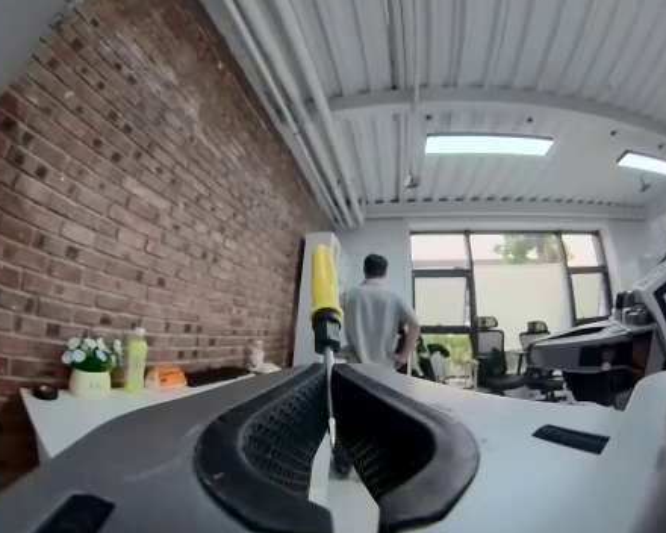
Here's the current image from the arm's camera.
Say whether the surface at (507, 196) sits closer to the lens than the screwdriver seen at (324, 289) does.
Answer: no
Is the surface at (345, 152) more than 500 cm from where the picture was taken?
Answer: no
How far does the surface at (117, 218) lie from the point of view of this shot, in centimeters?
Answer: 58.8 cm
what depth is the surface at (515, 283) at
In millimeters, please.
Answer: 2941 mm
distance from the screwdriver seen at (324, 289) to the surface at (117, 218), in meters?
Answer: 0.870 m
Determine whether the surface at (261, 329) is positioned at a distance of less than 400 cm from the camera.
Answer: yes
